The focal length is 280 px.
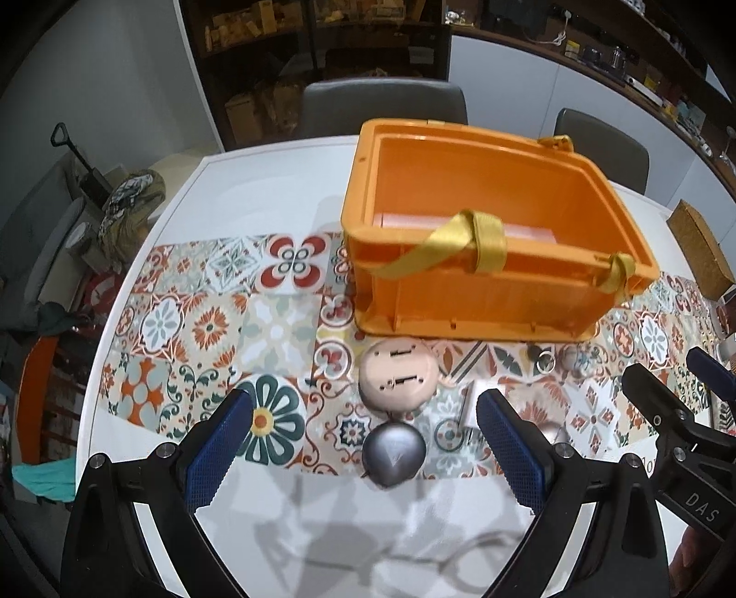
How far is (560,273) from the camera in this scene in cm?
17.8

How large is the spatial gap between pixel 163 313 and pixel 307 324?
219mm

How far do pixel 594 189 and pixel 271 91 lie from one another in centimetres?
112.5

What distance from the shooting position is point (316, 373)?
278 mm

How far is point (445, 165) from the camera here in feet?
0.94

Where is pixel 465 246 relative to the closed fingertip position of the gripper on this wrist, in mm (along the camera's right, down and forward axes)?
(62, -76, 32)

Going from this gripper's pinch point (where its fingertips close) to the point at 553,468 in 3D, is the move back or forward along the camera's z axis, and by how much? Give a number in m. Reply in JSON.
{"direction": "back", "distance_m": 0.072}

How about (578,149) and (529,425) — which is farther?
(578,149)

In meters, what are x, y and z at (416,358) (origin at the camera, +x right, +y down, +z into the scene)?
(0.046, 0.040, 0.244)

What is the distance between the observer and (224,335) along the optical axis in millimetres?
303

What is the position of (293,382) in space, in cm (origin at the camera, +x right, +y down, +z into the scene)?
(-7.2, 7.1, 27.4)

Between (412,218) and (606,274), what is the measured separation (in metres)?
0.26

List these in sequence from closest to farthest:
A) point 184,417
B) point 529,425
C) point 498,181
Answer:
1. point 529,425
2. point 184,417
3. point 498,181

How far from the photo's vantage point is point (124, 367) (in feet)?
0.93

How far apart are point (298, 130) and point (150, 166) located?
1.39m

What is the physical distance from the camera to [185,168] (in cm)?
100.8

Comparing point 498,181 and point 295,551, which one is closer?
point 295,551

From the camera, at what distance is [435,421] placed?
250 millimetres

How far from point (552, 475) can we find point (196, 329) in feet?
1.20

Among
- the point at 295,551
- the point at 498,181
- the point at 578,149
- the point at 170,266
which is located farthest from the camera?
the point at 578,149

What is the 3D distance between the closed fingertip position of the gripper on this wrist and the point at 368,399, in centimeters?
14.2

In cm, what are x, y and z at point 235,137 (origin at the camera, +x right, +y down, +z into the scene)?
(-54.9, -74.4, 93.7)

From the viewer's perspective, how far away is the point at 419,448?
0.22 metres

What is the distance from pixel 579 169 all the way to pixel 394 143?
238 millimetres

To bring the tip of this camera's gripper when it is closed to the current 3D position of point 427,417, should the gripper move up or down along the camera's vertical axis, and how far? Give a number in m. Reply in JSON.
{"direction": "down", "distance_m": 0.065}

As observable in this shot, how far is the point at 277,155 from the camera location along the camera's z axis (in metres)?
0.50

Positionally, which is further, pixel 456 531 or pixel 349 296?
pixel 349 296
